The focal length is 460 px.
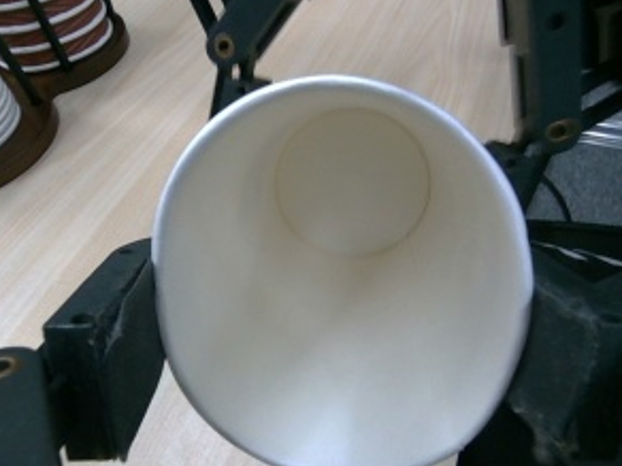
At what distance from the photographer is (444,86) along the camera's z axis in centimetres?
28.2

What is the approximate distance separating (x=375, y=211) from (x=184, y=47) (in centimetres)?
25.2

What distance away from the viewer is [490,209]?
0.083 meters

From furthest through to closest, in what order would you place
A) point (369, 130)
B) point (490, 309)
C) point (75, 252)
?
point (75, 252)
point (369, 130)
point (490, 309)

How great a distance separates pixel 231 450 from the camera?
16.7 centimetres

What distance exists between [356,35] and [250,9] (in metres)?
0.236

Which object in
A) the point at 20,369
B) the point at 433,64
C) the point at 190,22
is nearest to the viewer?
the point at 20,369

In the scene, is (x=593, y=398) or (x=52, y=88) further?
(x=52, y=88)

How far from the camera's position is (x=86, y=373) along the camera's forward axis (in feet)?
0.221

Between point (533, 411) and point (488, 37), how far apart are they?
289mm

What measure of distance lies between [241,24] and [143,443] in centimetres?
15.0

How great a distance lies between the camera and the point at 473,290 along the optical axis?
93 mm

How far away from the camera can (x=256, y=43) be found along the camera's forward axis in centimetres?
11.3

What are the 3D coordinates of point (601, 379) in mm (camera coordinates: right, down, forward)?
(41, 21, 68)

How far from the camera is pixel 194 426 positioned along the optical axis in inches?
6.78

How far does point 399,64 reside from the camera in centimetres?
29.9

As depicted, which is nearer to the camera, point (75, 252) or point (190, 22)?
point (75, 252)

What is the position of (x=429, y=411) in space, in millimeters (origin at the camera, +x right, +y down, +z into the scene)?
(22, 34, 88)

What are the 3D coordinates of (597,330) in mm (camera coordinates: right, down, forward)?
(40, 14, 66)

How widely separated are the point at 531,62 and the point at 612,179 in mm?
973

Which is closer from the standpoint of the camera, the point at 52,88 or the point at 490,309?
the point at 490,309

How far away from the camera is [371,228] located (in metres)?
0.155

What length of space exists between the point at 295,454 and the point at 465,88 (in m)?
0.252
